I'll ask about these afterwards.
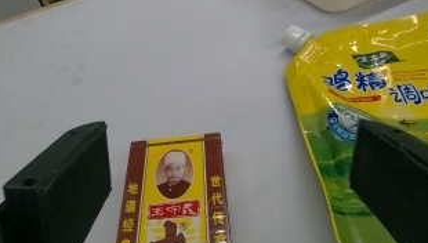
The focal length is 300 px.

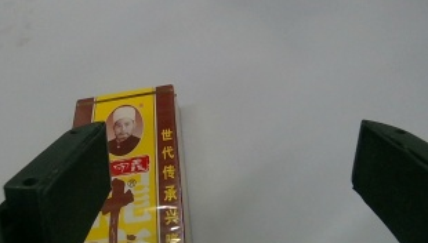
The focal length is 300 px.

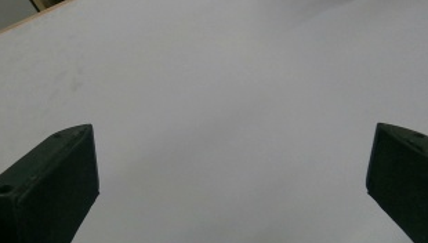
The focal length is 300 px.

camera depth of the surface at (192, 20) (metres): 0.306
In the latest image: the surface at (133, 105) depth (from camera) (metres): 0.242
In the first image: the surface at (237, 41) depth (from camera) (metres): 0.292
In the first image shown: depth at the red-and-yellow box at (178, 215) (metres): 0.156
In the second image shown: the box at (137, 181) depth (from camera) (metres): 0.140
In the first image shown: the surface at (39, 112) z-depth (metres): 0.252
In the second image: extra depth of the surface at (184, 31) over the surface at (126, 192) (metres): 0.100
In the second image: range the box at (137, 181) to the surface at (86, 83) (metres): 0.107
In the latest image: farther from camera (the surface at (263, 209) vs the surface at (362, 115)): surface at (362, 115)
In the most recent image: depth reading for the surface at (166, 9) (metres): 0.328
